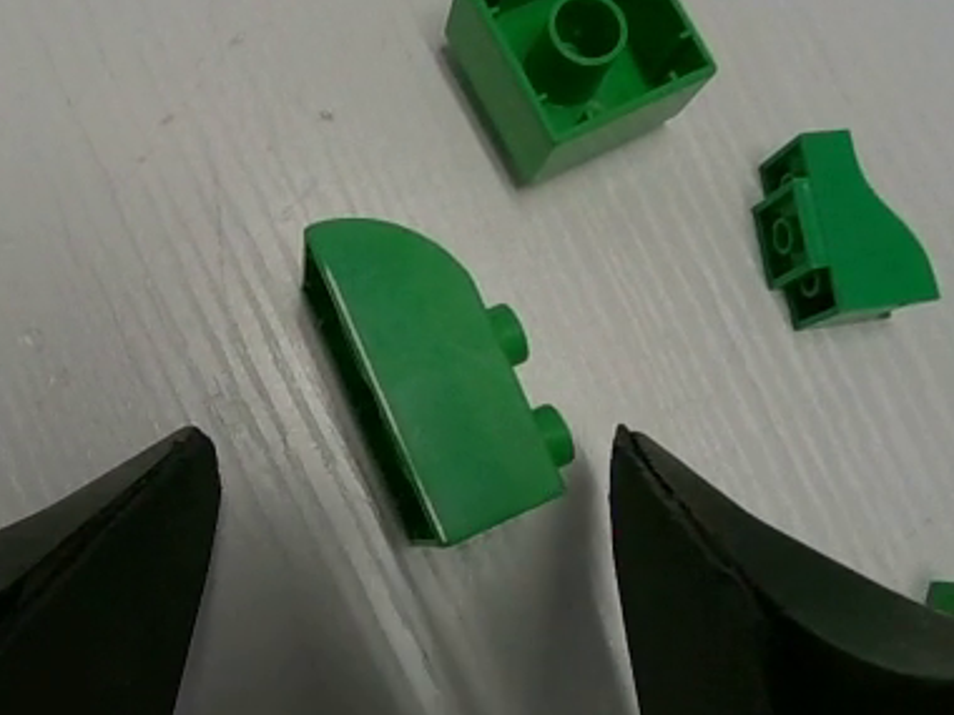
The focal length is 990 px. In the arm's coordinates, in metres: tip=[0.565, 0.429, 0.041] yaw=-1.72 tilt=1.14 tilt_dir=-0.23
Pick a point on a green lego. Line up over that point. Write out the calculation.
Green lego: at (578, 51)
Where the gripper would land: (411, 452)
Offset right in the picture ≈ 0.027 m
Offset up in the picture ≈ 0.070 m
Picture right, in the arm's axes = (cos(yaw), sin(yaw)) = (cos(-1.72), sin(-1.72)) = (-0.149, -0.989)
Picture up, in the arm's axes = (-sin(yaw), cos(yaw)) = (0.989, -0.149)
Move = offset right × picture right + offset up × picture up = 0.027 × (-0.149, -0.989) + 0.070 × (0.989, -0.149) = (0.065, -0.037) m
New position = tip + move = (0.565, 0.429) + (0.065, -0.037) = (0.630, 0.392) m
Distance to move = √(0.065² + (-0.037)²) = 0.075 m
Lined up before the move (within 0.02 m)? 0.075 ≥ 0.02, so no
